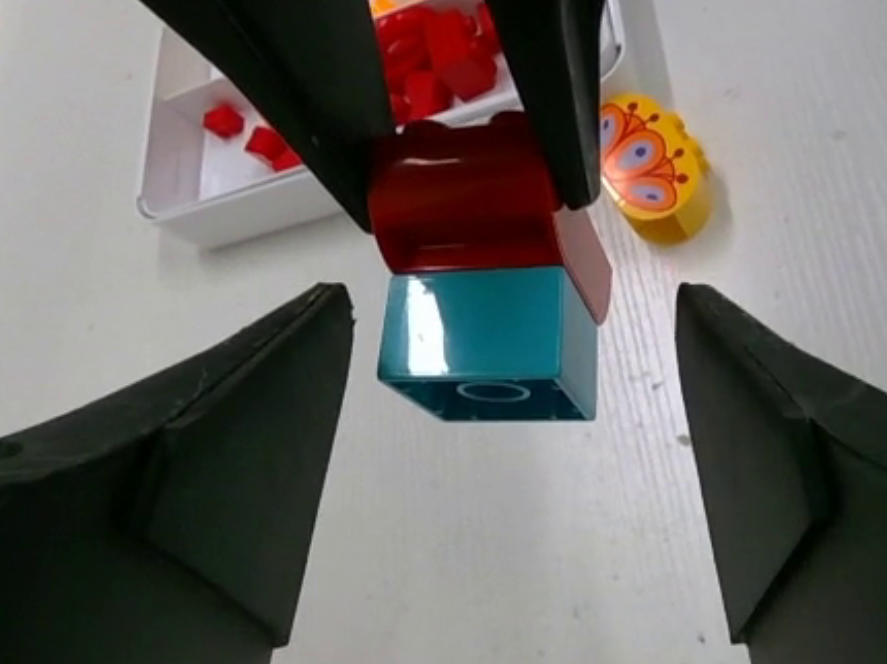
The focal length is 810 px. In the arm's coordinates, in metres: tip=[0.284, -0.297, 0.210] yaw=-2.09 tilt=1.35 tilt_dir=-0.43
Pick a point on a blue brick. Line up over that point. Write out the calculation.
Blue brick: pixel (479, 345)
Going straight down, the gripper lands at: (506, 301)
Error right in the image ≈ 0.002 m
Error up in the image ≈ -0.014 m
Image right, in the arm's axes = (cos(yaw), sin(yaw)) = (cos(-2.09), sin(-2.09)) = (-0.496, -0.868)
Image up, in the arm's axes = (-sin(yaw), cos(yaw)) = (0.868, -0.496)
Move = error right * image right + error up * image up = 0.002 * (-0.496, -0.868) + (-0.014) * (0.868, -0.496) = (-0.013, 0.005) m
Target = tip + move = (0.284, -0.297) + (-0.013, 0.005) = (0.271, -0.292) m
Distance to move = sqrt((-0.013)^2 + 0.005^2) = 0.014 m
Lined up before moving (within 0.02 m)? 0.014 < 0.02, so yes
